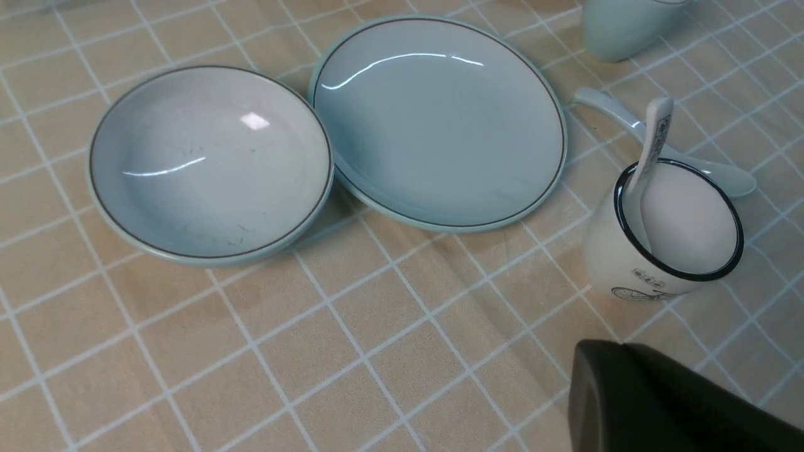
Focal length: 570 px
With respect to the spoon handle at [732, 179], the bowl at [210, 171] is positioned to the left in the frame.
With the cup at [693, 226] as the reference, the bowl at [210, 171] lies to the left in the picture.
